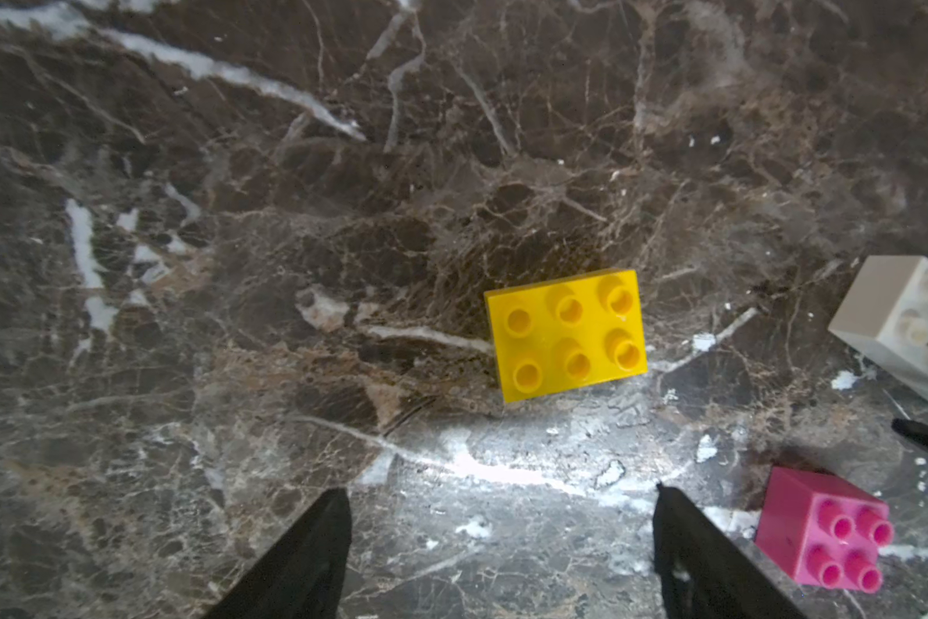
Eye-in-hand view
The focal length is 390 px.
Q1. Can u tell how long the yellow brick is
(in cm)
A1. around 4.7 centimeters

Q2. Estimate the camera's range to the yellow brick. (in cm)
A2. around 12.1 centimeters

